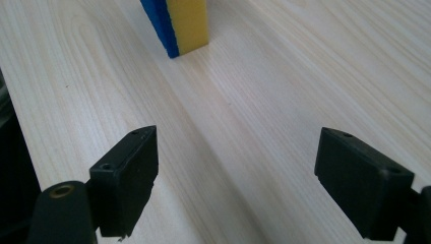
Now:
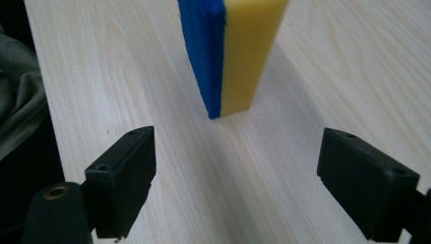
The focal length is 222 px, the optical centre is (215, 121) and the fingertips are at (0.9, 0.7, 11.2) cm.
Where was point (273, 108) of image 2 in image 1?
[232, 39]
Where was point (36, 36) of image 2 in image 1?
out of view
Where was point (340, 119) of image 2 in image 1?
[299, 40]
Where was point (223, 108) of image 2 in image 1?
[181, 48]
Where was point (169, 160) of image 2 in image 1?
[136, 108]
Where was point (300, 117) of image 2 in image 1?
[260, 44]
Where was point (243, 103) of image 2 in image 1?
[200, 40]
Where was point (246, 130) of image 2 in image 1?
[208, 64]
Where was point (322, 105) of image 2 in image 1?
[280, 30]
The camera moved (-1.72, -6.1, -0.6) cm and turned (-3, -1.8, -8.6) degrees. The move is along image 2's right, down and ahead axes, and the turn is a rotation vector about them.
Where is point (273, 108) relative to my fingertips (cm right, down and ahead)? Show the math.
Match in image 1: (232, 39)
Lens distortion: small
Corrected for the turn = (232, 39) rotated by (3, 1.8, 8.6) degrees = (253, 29)
Parallax in y = 29 - 108 = -79 px
Pixels from centre = 29 - 121 = -92 px
Depth = (focal length · move down - pixels from centre · move ahead) / parallax = (222 · (-6.1) - (-92) · (-0.6)) / (-79) = (-1354.2 - 55.2) / (-79) = -1409.4 / (-79) = 17.8 cm
Right of the camera = (x - centre x) · depth / focal length = (273 - 215) · 17.8 / 222 = 4.7 cm
Down from the camera = (y - centre y) · depth / focal length = (108 - 121) · 17.8 / 222 = -1.0 cm
Offset = (right, down, depth) - fingertips = (4.7, -1.0, 17.8) - (0.9, 0.7, 11.2) = (3.8, -1.7, 6.6) cm
Would the fingertips close on that exact spot? no
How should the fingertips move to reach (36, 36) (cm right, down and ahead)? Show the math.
Match in image 1: out of view, so can't triangulate
Estimated depth ≈ 20.7 cm
Right of the camera ≈ -16.9 cm
Down from the camera ≈ -8.1 cm
Offset = (right, down, depth) - fingertips = (-16.9, -8.1, 20.7) - (0.9, 0.7, 11.2) = (-17.8, -8.8, 9.5) cm
Would the fingertips close on that exact spot? no
